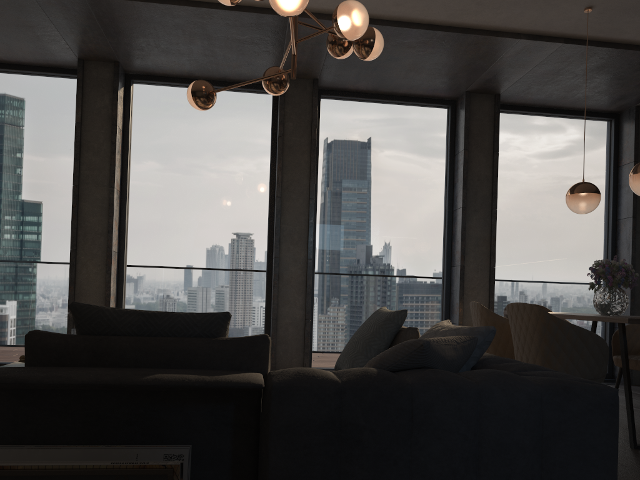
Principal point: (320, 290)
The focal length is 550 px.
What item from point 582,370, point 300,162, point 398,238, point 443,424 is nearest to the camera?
point 443,424

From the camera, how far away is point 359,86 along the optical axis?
18.6 feet

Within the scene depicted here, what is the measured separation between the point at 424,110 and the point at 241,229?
92.6 inches

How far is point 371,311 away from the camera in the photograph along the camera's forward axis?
585cm

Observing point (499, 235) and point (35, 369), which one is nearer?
point (35, 369)

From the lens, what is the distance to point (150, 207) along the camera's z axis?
557cm

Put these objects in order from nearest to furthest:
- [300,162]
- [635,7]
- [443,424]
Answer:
[443,424] → [635,7] → [300,162]

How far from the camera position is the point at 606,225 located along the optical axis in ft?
20.4

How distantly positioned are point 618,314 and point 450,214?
8.26 ft

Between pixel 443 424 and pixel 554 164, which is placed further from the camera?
pixel 554 164

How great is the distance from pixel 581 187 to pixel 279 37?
2714mm

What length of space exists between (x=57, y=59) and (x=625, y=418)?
5.84 meters

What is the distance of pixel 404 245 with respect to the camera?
5905 millimetres

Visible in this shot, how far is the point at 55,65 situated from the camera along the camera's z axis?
5.39 m

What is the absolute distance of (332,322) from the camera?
5.80m

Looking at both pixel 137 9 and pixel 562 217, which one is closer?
pixel 137 9

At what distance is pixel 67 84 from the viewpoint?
18.0 feet

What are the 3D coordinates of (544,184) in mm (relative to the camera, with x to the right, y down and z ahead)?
(2483, -1181, 6117)

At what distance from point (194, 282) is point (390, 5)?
122 inches

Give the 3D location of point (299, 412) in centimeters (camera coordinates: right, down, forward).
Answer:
(-6, 35, 159)

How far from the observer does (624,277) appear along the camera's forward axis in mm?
3668

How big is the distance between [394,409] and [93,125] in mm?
4737

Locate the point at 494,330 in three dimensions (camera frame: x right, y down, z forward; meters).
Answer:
(0.70, 0.16, 2.23)
